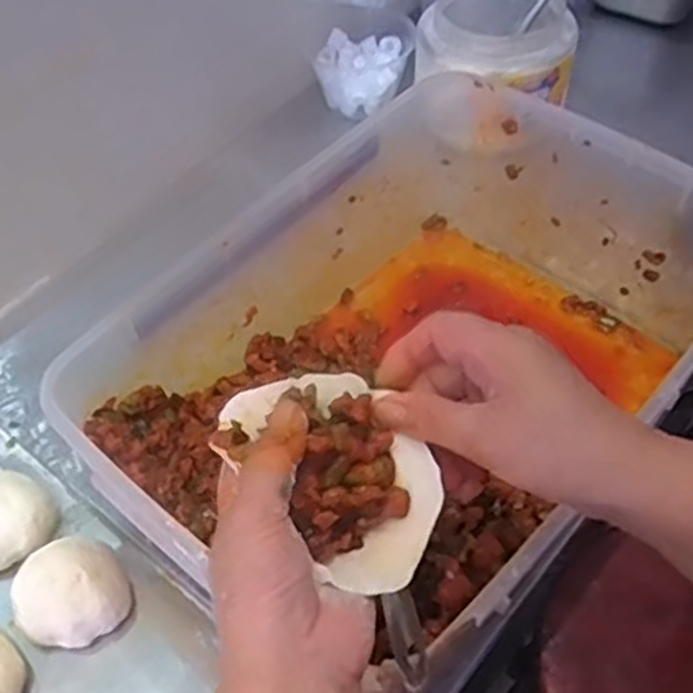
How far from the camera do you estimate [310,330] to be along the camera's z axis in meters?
0.69

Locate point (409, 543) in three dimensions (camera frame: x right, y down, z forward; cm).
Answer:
(2.8, 8.7, 36.1)

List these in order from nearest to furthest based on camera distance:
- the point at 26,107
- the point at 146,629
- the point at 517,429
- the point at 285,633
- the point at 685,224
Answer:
the point at 285,633, the point at 517,429, the point at 146,629, the point at 685,224, the point at 26,107

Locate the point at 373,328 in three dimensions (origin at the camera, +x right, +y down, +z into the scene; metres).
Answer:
(0.022, -0.015, 0.695)

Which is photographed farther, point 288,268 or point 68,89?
point 68,89

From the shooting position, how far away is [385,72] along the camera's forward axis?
0.88 metres

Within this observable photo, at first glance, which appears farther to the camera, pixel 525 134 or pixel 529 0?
pixel 529 0

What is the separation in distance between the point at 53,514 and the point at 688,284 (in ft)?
1.68

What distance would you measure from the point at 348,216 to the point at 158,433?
0.24 metres

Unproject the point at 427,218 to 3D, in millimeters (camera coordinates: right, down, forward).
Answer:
(74, -116, 774)

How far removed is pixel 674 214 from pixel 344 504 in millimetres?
397

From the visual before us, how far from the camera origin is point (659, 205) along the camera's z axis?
62.6 centimetres

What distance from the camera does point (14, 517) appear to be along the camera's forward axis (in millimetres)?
565

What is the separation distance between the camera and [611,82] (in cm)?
98.2

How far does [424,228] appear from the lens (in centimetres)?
77.5

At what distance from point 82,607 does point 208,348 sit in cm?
20.2

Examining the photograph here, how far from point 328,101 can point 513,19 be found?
0.690ft

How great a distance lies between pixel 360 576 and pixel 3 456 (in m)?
0.40

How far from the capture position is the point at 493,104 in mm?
674

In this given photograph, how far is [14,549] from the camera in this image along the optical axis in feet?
1.85

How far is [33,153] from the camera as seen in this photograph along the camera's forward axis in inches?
28.47

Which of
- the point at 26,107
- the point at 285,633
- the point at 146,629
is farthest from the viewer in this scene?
the point at 26,107

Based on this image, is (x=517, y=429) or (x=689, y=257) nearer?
(x=517, y=429)
